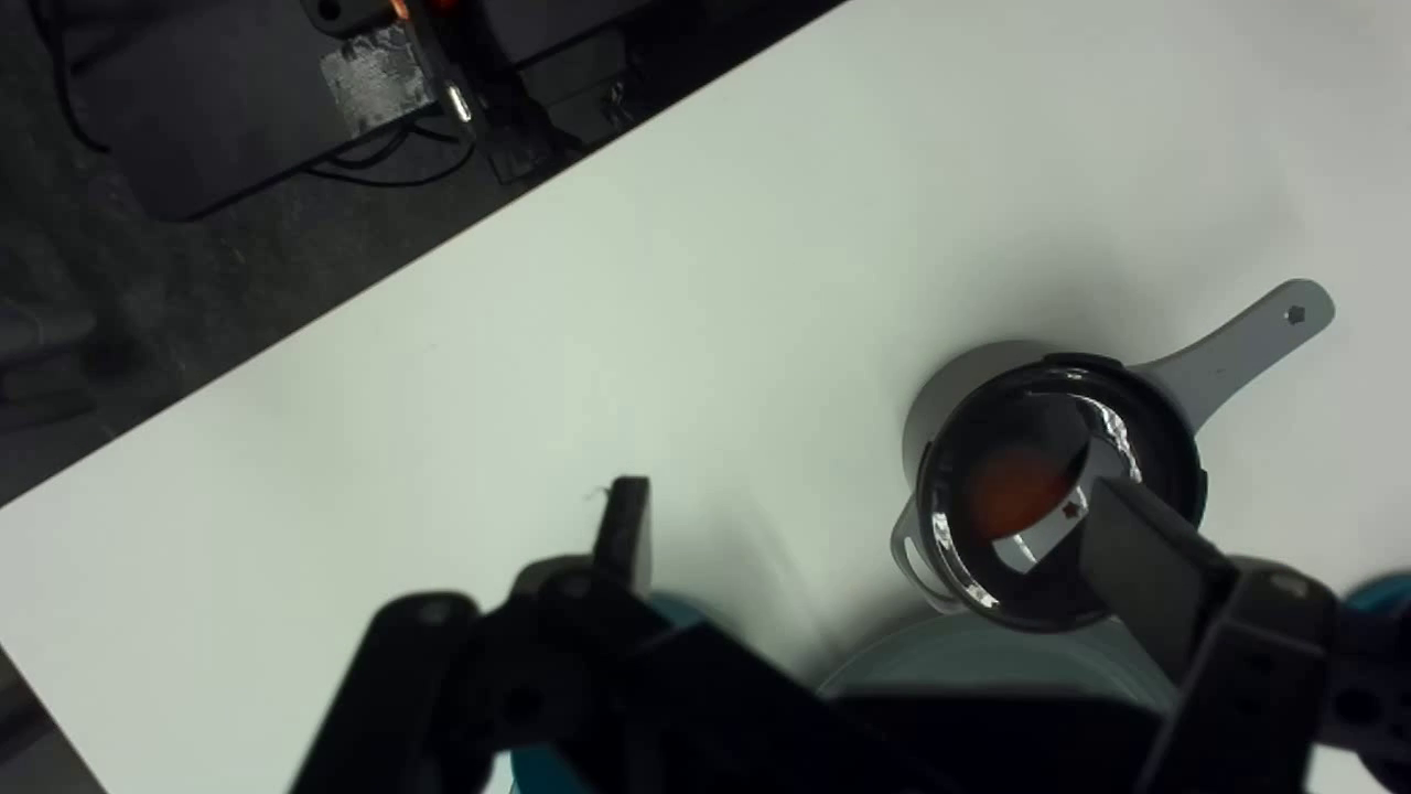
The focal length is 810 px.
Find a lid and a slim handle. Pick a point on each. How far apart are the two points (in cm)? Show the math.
Lid: at (1065, 422), depth ~ 34.3 cm
Slim handle: at (1203, 373), depth ~ 34.4 cm
Gap in the image plane ~ 6.2 cm
Depth gap = 34.4 - 34.3 = 0.1 cm
Total distance = sqrt(gap in the image plane**2 + depth gap**2) = sqrt(6.2**2 + 0.1**2) = 6.2 cm
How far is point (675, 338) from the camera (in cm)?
42.5
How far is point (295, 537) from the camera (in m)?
0.468
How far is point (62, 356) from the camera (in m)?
1.415
